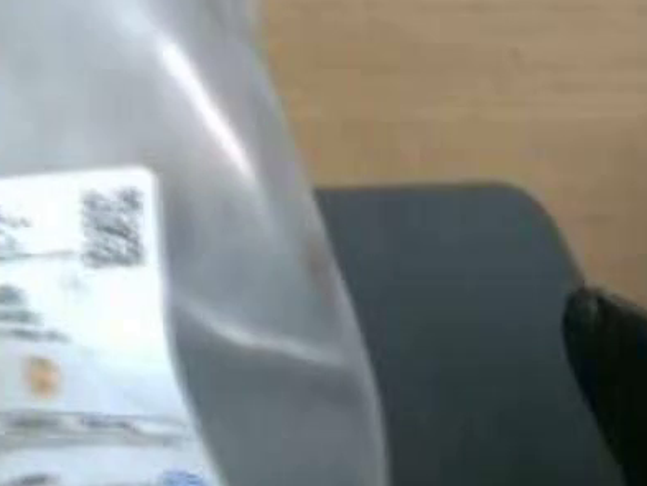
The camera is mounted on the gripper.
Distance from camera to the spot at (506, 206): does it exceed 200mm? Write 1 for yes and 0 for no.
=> 1
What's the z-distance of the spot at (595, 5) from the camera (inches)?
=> Approximately 13.4in.
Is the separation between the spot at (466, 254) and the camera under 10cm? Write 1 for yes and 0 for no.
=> 0
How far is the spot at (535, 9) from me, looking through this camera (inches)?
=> Close to 12.9in.
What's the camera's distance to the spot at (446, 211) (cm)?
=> I'd estimate 24.4cm.
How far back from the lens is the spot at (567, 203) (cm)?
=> Roughly 26.4cm.
